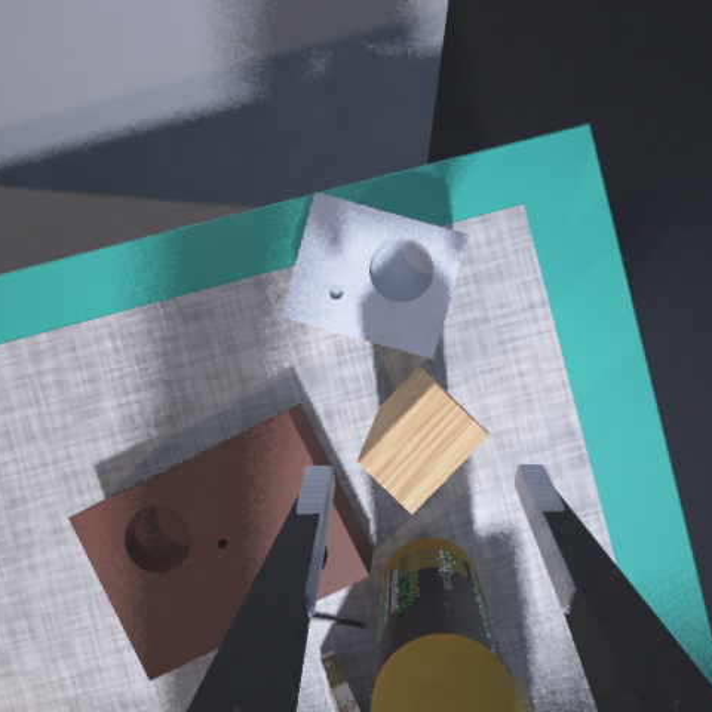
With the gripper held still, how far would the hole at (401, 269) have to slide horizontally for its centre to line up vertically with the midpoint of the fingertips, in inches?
3 in.
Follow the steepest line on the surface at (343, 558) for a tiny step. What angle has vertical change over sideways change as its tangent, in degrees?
0 degrees.
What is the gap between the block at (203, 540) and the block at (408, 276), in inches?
2 in.
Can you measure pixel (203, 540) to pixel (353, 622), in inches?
4 in.
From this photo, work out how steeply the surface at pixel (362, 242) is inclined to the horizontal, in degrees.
0 degrees.
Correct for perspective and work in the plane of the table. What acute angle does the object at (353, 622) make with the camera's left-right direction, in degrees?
9 degrees.
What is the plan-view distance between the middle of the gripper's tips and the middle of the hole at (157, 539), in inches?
7 in.
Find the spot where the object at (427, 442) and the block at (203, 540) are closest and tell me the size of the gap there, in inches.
2 in.
